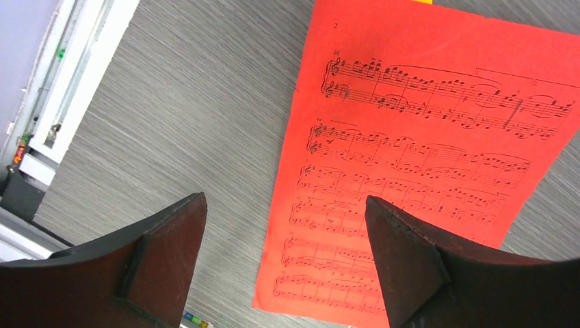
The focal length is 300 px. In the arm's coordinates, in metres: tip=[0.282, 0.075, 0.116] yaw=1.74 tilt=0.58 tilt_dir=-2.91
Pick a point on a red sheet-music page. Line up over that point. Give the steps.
Red sheet-music page: pixel (436, 119)
Where the gripper would land: (290, 154)
Offset right in the image: about 0.109 m
Offset up in the image: about 0.030 m
Image right, in the arm's axes = (cos(yaw), sin(yaw)) = (cos(1.74), sin(1.74)) = (-0.168, 0.986)
Image up, in the arm's axes = (-sin(yaw), cos(yaw)) = (-0.986, -0.168)
Move = offset right * image right + offset up * image up = 0.109 * (-0.168, 0.986) + 0.030 * (-0.986, -0.168) = (-0.048, 0.102) m
Goal = tip + move = (0.282, 0.075) + (-0.048, 0.102) = (0.234, 0.177) m
Length of the move = sqrt((-0.048)^2 + 0.102^2) = 0.113 m
Already lined up (within 0.02 m)? 0.113 >= 0.02, so no
